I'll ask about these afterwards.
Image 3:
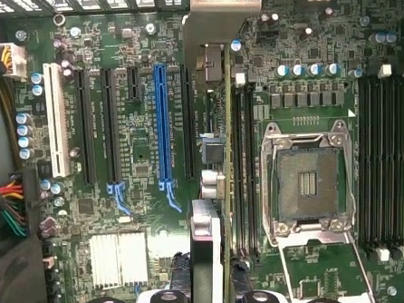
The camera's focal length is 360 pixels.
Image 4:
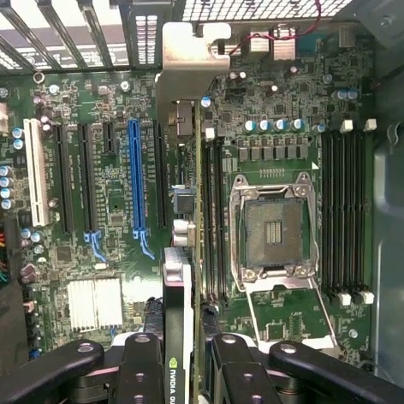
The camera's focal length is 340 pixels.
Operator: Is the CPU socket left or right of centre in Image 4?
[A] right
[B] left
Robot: A
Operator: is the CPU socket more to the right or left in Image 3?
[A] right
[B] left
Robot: A
